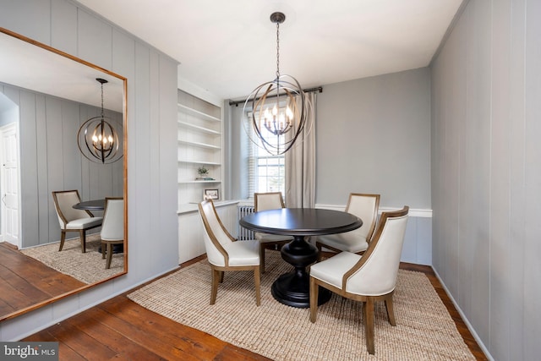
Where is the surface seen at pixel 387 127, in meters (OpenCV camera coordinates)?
(1.67, -0.76, 3.25)

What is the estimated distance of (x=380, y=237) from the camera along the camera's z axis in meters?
1.46

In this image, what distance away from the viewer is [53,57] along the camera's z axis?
180 centimetres

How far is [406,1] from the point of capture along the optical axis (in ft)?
6.19

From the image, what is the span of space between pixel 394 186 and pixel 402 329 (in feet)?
6.43

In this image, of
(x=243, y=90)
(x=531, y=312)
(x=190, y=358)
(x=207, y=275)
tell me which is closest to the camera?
(x=531, y=312)

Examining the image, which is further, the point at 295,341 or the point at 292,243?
the point at 292,243

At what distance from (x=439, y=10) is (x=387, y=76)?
1.27m

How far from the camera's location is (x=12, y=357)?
1.48 meters

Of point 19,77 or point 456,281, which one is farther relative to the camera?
point 456,281

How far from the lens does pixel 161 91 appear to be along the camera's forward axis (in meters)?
2.71

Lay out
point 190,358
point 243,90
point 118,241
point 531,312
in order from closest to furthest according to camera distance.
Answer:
point 531,312 → point 190,358 → point 118,241 → point 243,90

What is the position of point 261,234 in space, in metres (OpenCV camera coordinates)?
(-0.11, 0.67, 2.81)

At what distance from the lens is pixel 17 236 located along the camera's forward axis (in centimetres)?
170

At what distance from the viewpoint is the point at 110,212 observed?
2.22 m

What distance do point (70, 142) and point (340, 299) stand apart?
2774 millimetres

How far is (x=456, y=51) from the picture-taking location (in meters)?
2.06

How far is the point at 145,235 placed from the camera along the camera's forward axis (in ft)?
8.29

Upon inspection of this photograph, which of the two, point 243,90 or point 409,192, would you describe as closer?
point 409,192

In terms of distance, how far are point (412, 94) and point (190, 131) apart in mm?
3356

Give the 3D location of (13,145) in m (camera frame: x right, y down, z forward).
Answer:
(-1.82, -0.25, 1.62)

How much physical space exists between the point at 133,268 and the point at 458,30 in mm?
3848

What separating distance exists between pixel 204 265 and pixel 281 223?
1.58 meters
